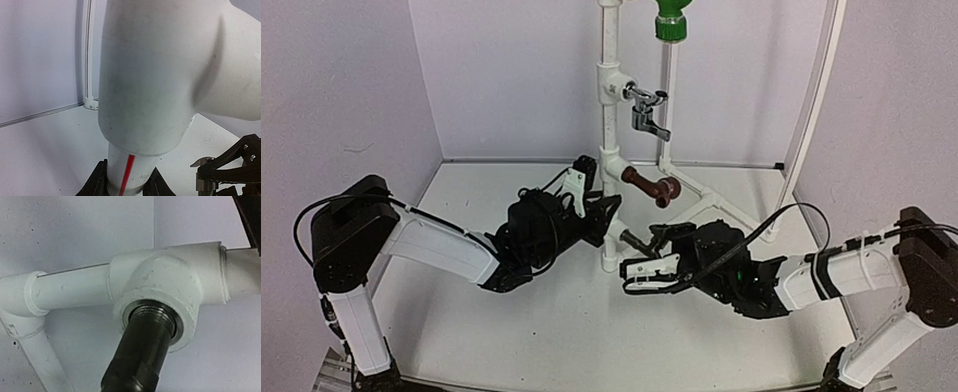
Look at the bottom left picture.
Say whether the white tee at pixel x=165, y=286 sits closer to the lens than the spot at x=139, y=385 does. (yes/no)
No
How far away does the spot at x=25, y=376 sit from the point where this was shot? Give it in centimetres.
It's about 22.5 centimetres away.
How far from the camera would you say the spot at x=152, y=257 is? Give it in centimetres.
It's roughly 13.8 centimetres from the lens.
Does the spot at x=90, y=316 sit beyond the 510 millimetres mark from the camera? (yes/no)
No
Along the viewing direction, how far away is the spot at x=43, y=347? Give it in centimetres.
About 23.8 centimetres from the camera.
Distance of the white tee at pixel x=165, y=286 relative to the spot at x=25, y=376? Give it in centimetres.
17.5 centimetres or so.
